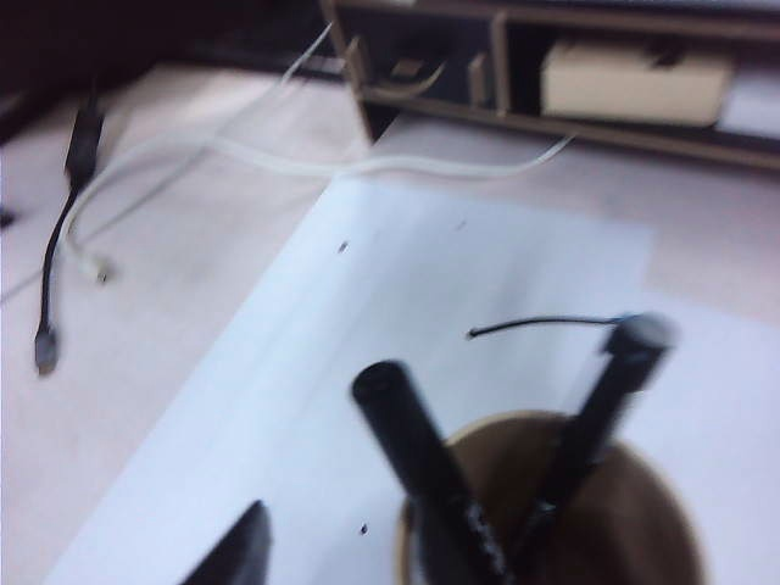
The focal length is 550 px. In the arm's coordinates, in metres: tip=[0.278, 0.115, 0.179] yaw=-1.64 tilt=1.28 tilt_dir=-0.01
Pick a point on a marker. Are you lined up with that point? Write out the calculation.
Marker: at (421, 456)
Spot straight below the gripper: below the picture
Offset right in the picture ≈ 0.007 m
Offset up in the picture ≈ 0.024 m
Picture right, in the arm's axes = (cos(yaw), sin(yaw)) = (cos(-1.64), sin(-1.64)) = (-0.069, -0.998)
Picture up, in the arm's axes = (-sin(yaw), cos(yaw)) = (0.998, -0.069)
Move = offset right · picture right + offset up · picture up = 0.007 · (-0.069, -0.998) + 0.024 · (0.998, -0.069) = (0.023, -0.009) m
Goal = tip + move = (0.278, 0.115) + (0.023, -0.009) = (0.301, 0.106) m
Length of the move = √(0.023² + (-0.009)²) = 0.025 m
Lined up (within 0.02 m)? 0.025 ≥ 0.02, so no
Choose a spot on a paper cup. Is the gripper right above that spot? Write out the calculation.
Paper cup: at (634, 486)
Spot straight below the gripper: below the picture
Offset right in the picture ≈ 0.061 m
Offset up in the picture ≈ 0.027 m
Picture right, in the arm's axes = (cos(yaw), sin(yaw)) = (cos(-1.64), sin(-1.64)) = (-0.069, -0.998)
Picture up, in the arm's axes = (-sin(yaw), cos(yaw)) = (0.998, -0.069)
Move = offset right · picture right + offset up · picture up = 0.061 · (-0.069, -0.998) + 0.027 · (0.998, -0.069) = (0.023, -0.063) m
Goal = tip + move = (0.278, 0.115) + (0.023, -0.063) = (0.301, 0.052) m
Length of the move = √(0.023² + (-0.063)²) = 0.067 m
Lined up (within 0.02 m)? 0.067 ≥ 0.02, so no
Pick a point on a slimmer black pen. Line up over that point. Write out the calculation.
Slimmer black pen: at (603, 395)
Spot straight below the gripper: below the picture
Offset right in the picture ≈ 0.054 m
Offset up in the picture ≈ 0.037 m
Picture right, in the arm's axes = (cos(yaw), sin(yaw)) = (cos(-1.64), sin(-1.64)) = (-0.069, -0.998)
Picture up, in the arm's axes = (-sin(yaw), cos(yaw)) = (0.998, -0.069)
Move = offset right · picture right + offset up · picture up = 0.054 · (-0.069, -0.998) + 0.037 · (0.998, -0.069) = (0.033, -0.056) m
Goal = tip + move = (0.278, 0.115) + (0.033, -0.056) = (0.311, 0.059) m
Length of the move = √(0.033² + (-0.056)²) = 0.065 m
Lined up to begin with (within 0.02 m)? 0.065 ≥ 0.02, so no
